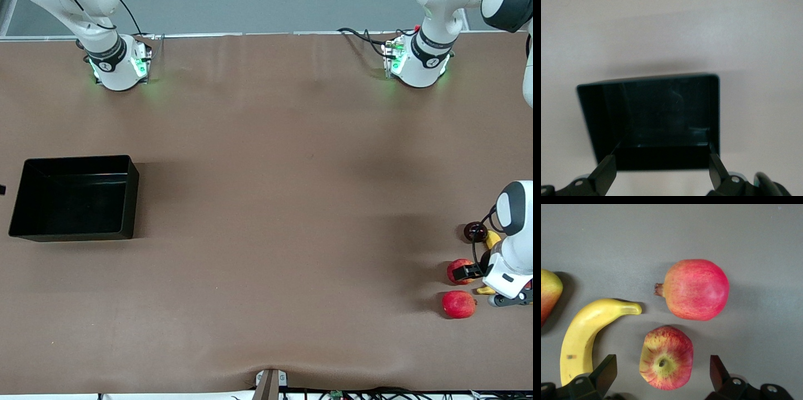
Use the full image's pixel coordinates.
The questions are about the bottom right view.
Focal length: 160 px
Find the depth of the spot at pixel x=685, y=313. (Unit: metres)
0.172 m
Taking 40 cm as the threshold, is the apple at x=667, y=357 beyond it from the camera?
nope
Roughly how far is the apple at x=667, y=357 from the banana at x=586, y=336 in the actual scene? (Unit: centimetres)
11.4 cm
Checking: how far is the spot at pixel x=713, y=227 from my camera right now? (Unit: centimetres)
21.9 cm
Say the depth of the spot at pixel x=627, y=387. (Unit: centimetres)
24.9 cm
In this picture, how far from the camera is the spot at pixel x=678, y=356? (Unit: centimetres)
17.7 cm
